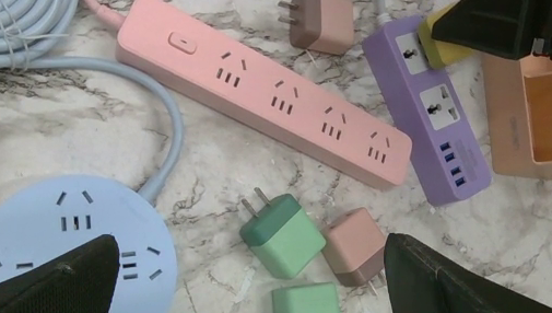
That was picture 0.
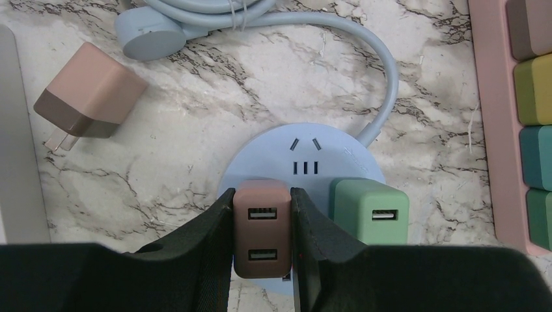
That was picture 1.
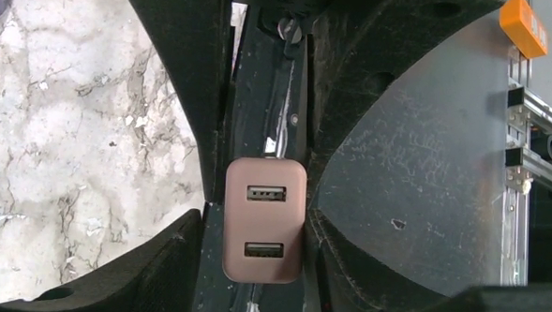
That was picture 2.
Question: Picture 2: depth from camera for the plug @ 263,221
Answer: 12.8 centimeters

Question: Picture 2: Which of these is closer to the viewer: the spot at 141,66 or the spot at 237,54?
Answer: The spot at 141,66

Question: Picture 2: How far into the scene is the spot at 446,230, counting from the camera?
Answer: 56.9 centimeters

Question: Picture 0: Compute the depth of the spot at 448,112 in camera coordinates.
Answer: 39.8 centimeters

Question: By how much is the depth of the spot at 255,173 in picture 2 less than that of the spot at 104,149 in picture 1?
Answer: 5.4 centimeters

